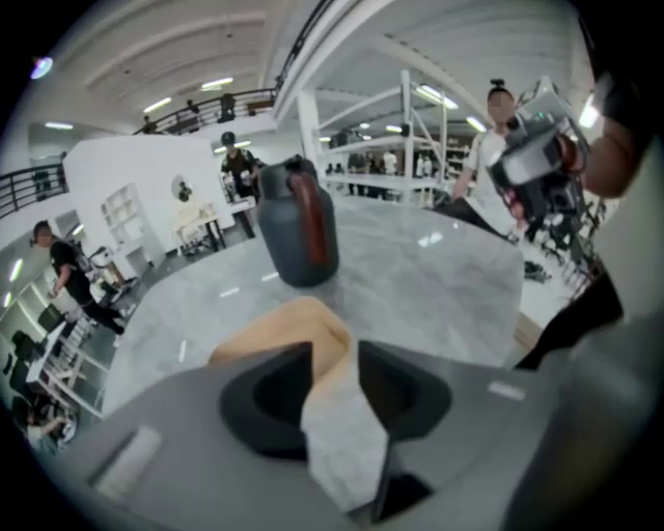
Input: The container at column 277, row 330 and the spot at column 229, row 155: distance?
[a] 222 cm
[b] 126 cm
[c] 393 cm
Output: [a] 222 cm
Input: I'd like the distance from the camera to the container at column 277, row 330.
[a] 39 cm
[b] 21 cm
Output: [b] 21 cm
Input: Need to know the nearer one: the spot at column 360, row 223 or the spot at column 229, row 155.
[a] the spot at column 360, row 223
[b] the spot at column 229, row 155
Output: [a] the spot at column 360, row 223
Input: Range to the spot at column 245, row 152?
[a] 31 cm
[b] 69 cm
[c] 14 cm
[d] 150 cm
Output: [d] 150 cm
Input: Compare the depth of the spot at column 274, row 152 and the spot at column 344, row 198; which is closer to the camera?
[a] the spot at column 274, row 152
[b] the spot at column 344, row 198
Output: [b] the spot at column 344, row 198
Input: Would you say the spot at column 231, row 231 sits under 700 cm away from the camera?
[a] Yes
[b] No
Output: [a] Yes
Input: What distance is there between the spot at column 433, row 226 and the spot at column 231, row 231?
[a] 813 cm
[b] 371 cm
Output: [b] 371 cm
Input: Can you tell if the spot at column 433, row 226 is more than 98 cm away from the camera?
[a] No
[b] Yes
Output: [a] No
